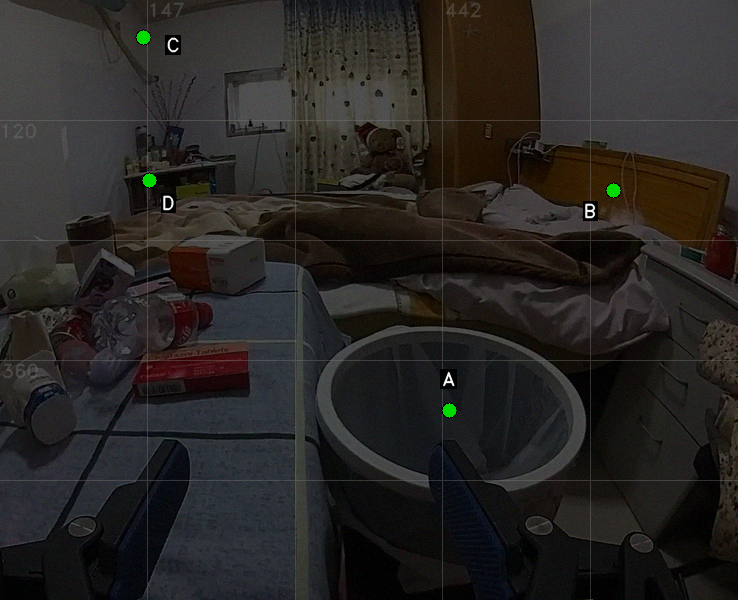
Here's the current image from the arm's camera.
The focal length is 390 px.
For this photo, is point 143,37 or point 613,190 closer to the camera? point 613,190
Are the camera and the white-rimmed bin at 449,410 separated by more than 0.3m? yes
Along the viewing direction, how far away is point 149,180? 2.41m
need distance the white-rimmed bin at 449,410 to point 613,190 1.36m
